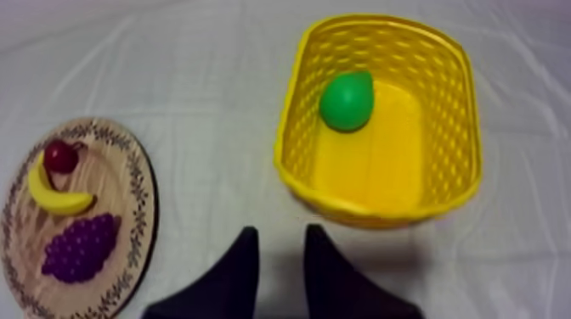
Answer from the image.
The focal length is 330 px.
the green toy pear at pixel 346,101 width, estimated: 6.1 centimeters
depth reading for the green toy pear at pixel 346,101: 35.5 centimeters
